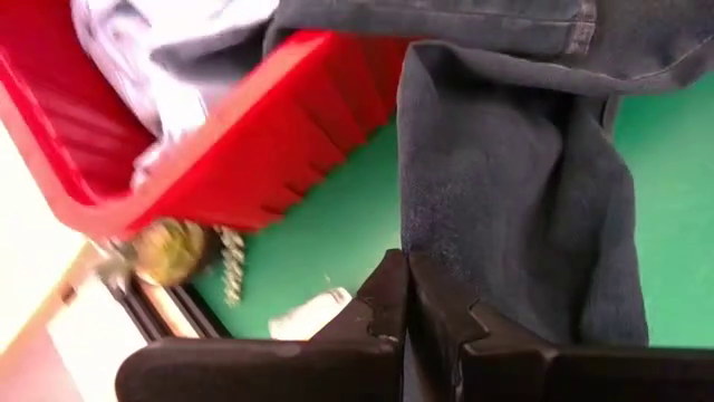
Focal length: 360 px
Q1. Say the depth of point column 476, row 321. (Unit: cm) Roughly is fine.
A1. Somewhere near 6 cm.

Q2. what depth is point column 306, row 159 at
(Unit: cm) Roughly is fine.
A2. The depth is 33 cm.

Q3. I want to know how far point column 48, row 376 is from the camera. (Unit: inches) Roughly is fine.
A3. Estimated at 17 in.

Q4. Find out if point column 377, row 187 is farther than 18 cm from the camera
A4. Yes.

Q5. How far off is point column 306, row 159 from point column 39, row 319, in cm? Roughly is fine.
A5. ~42 cm

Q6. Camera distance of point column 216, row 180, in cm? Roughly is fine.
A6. Roughly 26 cm from the viewpoint.

